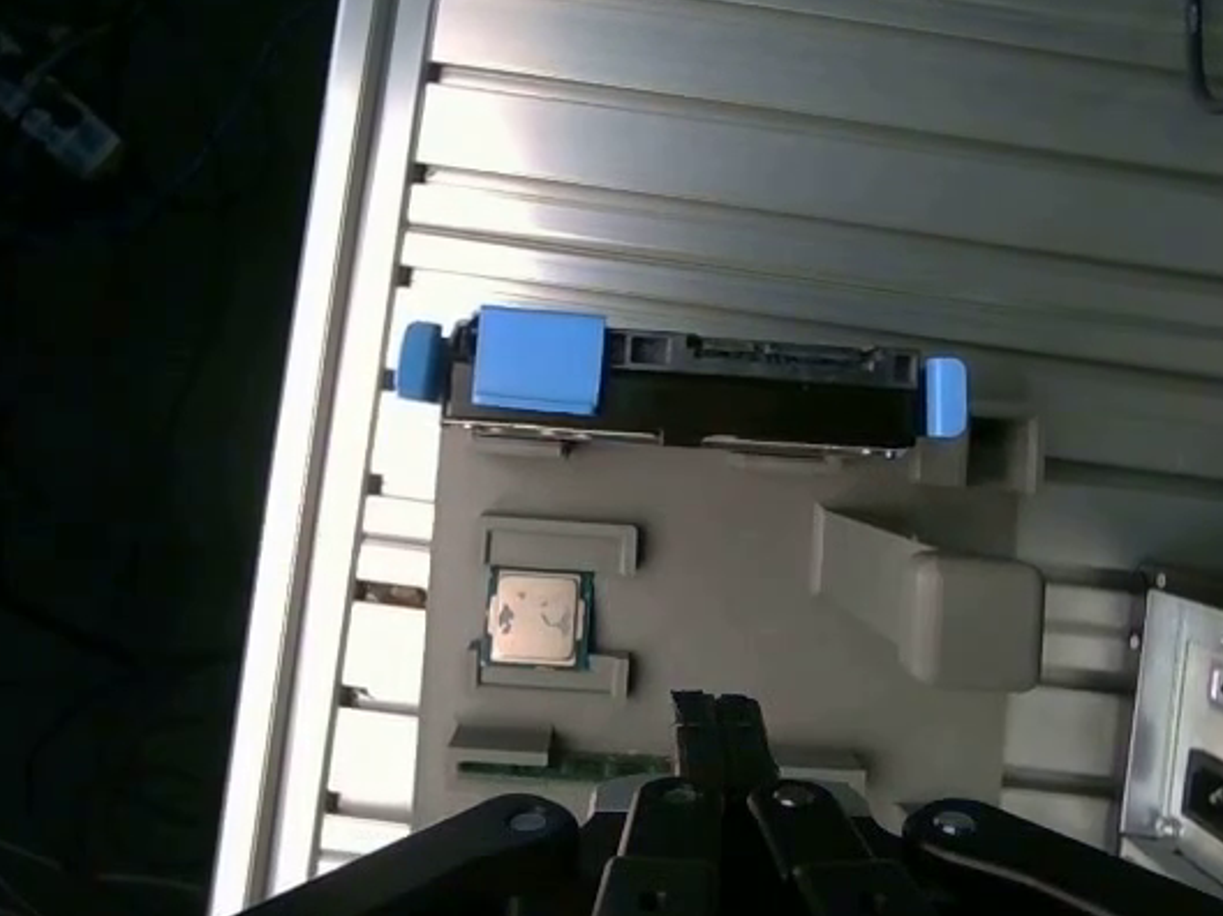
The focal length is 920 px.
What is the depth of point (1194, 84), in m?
0.357
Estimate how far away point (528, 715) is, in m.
0.333
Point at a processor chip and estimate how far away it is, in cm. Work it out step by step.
Pixel: (537, 607)
Endpoints: (488, 615), (582, 621)
Size in pixels = √((582 - 488)² + (621 - 615)²) = 94 px
Physical size ≈ 3.4 cm
Distance from the camera = focal length · physical size / size in pixels = 920 · 3.4 / 94 = 33.3 cm
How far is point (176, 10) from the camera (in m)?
1.167
